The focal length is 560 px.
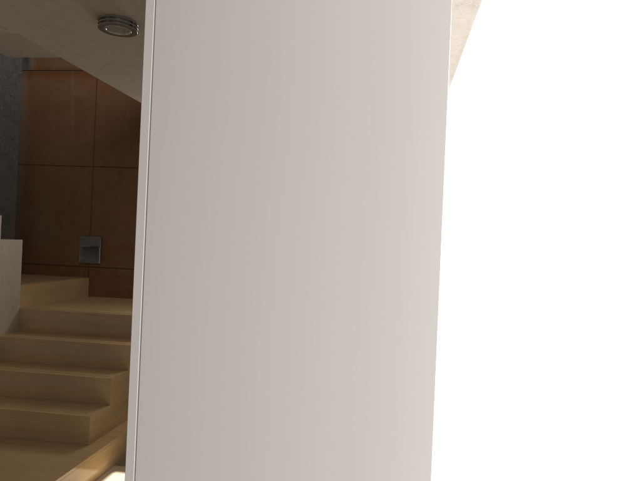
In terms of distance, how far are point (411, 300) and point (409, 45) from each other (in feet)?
1.57

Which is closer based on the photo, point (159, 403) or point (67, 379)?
point (159, 403)

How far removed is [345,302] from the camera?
106 centimetres

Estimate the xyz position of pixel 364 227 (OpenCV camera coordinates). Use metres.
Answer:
(0.08, -0.02, 1.05)

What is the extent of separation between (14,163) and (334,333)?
17.7ft

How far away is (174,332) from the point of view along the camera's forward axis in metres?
1.10

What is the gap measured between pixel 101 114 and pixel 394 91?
4968mm

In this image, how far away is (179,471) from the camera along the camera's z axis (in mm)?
1095

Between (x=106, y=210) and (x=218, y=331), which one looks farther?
(x=106, y=210)

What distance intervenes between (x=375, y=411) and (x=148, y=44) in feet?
2.77

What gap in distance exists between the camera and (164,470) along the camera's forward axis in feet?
3.61

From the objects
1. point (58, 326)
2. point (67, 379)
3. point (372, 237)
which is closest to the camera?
point (372, 237)

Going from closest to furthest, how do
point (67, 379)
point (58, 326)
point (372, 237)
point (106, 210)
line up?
point (372, 237) → point (67, 379) → point (58, 326) → point (106, 210)

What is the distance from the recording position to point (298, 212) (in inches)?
42.0

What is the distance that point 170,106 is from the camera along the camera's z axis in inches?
43.4

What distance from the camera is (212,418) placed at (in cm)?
109

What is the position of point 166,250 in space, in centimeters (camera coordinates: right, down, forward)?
(-30, 2, 110)

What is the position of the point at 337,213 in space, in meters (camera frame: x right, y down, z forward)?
(0.03, -0.05, 1.06)

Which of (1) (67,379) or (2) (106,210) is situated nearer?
(1) (67,379)

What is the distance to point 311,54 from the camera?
1.07 metres

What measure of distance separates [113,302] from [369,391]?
438 cm

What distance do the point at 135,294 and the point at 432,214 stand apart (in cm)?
60

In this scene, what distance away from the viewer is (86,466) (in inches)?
130
